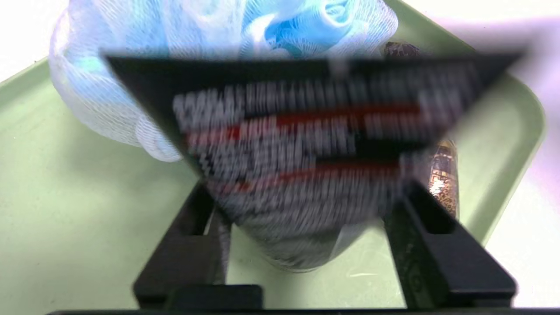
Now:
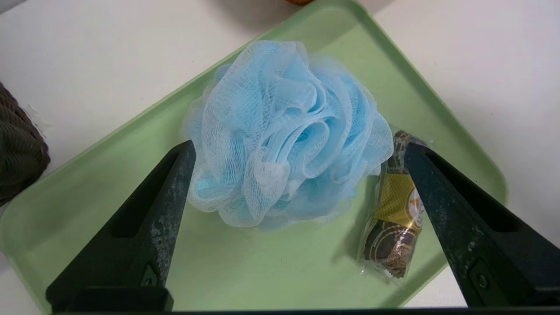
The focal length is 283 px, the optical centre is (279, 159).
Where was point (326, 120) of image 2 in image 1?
out of view
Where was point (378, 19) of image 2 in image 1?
out of view
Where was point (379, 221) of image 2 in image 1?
hidden
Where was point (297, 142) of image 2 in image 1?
out of view
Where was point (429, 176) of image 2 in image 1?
on the gripper
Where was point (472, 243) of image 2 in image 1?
on the gripper
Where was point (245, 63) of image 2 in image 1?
out of view
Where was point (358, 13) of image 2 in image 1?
out of view
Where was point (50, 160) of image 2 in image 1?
out of view
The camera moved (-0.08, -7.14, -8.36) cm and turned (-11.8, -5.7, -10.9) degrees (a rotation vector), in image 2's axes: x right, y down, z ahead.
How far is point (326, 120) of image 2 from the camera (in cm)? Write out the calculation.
Same point in image 1: out of view, so can't triangulate
Depth by eye ~ 15.4 cm
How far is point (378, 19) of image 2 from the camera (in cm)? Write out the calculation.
Same point in image 1: out of view, so can't triangulate
Depth by eye ~ 29.1 cm
